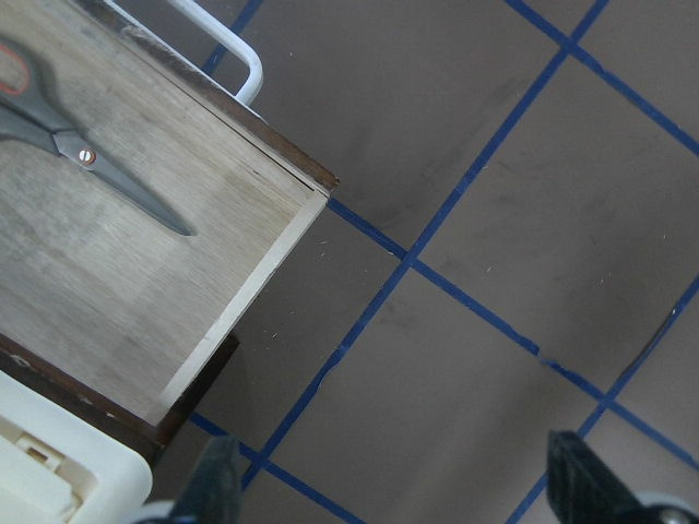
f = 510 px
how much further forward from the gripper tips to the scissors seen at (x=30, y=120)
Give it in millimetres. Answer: The scissors seen at (x=30, y=120) is 179 mm ahead.
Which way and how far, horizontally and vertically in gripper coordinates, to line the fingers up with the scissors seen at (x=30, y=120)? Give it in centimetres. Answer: Move 22.2 cm to the left and 13.2 cm up.
